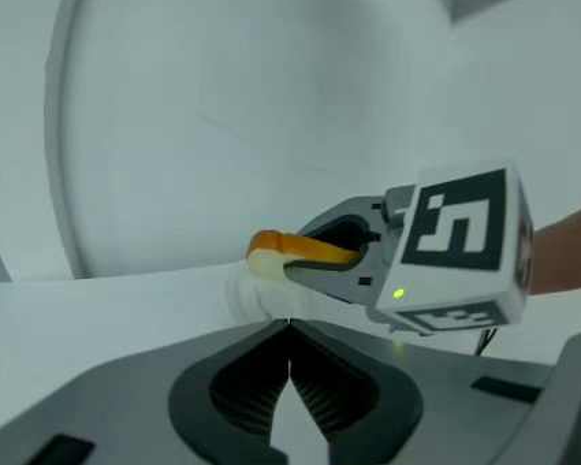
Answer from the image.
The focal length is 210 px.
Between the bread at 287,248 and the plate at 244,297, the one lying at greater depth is the plate.
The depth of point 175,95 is 21.6 centimeters.
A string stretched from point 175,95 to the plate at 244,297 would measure 29.3 centimeters.
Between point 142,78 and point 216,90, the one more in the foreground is point 142,78.
